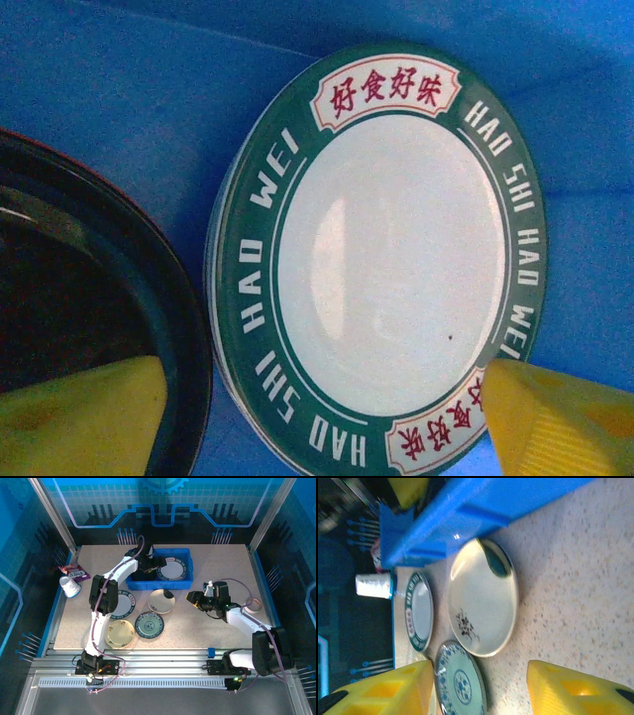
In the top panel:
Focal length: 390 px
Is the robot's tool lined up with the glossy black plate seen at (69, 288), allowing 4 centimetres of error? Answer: Nope
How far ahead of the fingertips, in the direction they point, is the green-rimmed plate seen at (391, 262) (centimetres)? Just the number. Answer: 9.1
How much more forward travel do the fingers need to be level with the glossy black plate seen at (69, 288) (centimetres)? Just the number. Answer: 2.6
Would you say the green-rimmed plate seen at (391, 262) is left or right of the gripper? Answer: right
